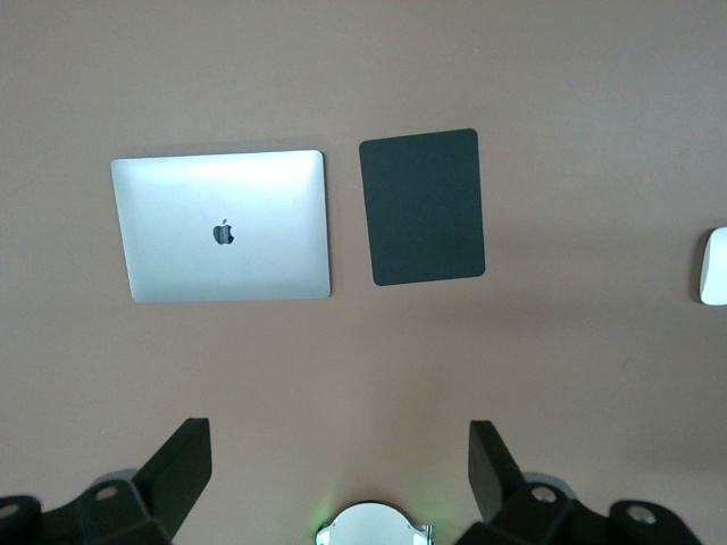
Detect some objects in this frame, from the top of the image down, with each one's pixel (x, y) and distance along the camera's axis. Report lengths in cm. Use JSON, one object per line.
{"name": "black mouse pad", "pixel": [423, 199], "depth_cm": 62.5}
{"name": "silver laptop", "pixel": [245, 226], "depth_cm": 63.6}

